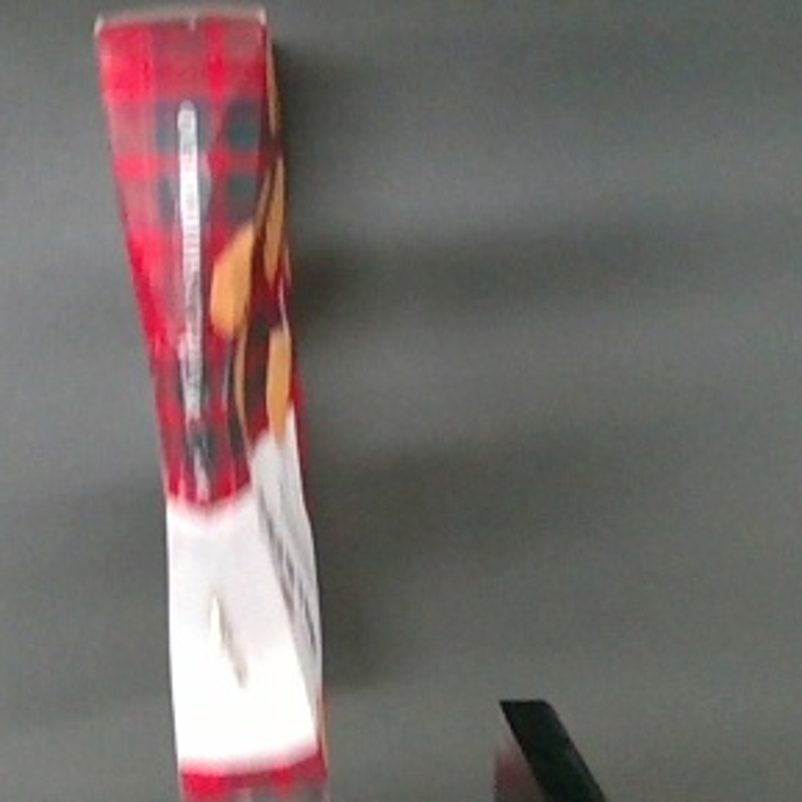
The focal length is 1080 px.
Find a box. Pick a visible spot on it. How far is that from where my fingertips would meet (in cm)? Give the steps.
Where the fingertips would meet: pixel (172, 714), depth ≈ 16.3 cm
Box: pixel (231, 387), depth ≈ 26.8 cm
Ahead = object depth − fingertip depth = 26.8 − 16.3 = 10.5 cm
Right of the fingertips ≈ 0.7 cm
Down from the fingertips ≈ -4.8 cm
Total distance = √(ahead² + right² + down²) = √(10.5² + 0.7² + (-4.8)²) = 11.6 cm
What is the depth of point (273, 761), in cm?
28.8
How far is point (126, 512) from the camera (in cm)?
38.2
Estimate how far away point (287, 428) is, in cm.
35.5
